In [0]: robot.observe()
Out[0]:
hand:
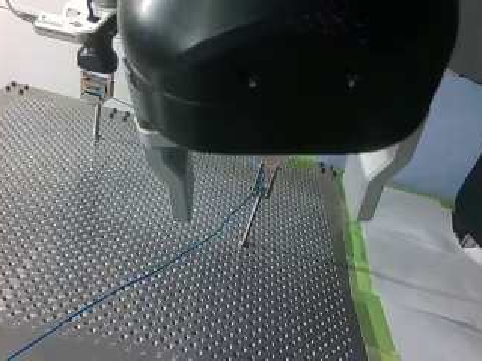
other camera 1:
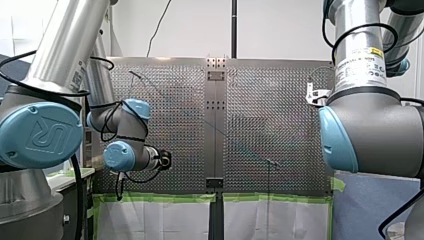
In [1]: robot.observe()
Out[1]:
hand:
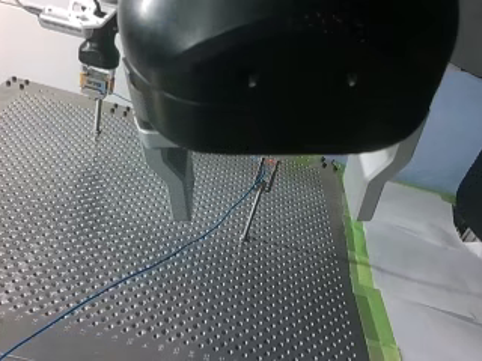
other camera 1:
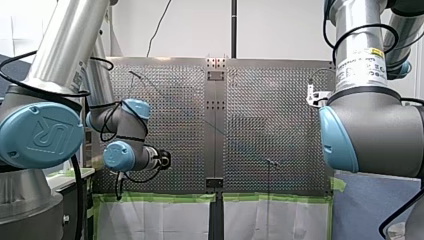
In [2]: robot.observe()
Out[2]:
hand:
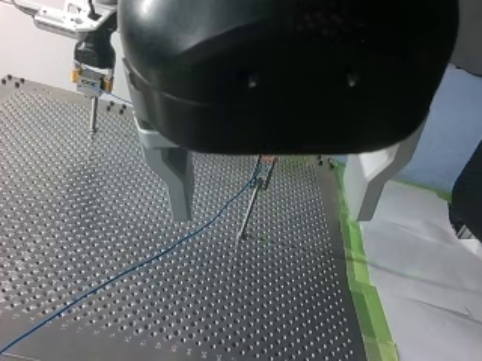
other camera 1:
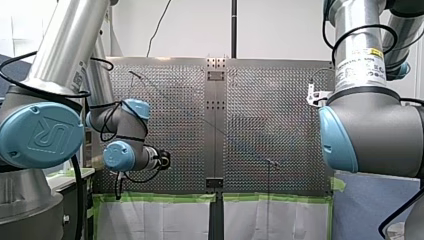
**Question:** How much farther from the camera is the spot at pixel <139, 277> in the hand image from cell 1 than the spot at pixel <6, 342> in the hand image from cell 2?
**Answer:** 141 millimeters

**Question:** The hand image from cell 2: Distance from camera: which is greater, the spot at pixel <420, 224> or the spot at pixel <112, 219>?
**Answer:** The spot at pixel <420, 224>

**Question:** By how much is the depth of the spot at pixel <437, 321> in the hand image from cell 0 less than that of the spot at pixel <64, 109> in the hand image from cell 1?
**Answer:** 253 millimeters

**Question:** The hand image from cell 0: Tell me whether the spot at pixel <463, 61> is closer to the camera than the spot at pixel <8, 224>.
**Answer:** Nope

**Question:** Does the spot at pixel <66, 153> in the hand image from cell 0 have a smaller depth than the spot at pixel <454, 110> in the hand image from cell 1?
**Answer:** Yep

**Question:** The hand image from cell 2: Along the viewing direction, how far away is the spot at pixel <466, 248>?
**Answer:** Around 1030 millimeters

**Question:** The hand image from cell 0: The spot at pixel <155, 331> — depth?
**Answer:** Around 604 millimeters

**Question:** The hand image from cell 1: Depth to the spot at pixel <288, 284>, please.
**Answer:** Around 739 millimeters

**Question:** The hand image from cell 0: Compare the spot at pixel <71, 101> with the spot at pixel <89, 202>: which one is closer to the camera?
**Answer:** The spot at pixel <89, 202>

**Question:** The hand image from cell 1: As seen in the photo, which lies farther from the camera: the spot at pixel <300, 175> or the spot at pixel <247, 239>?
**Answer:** The spot at pixel <300, 175>

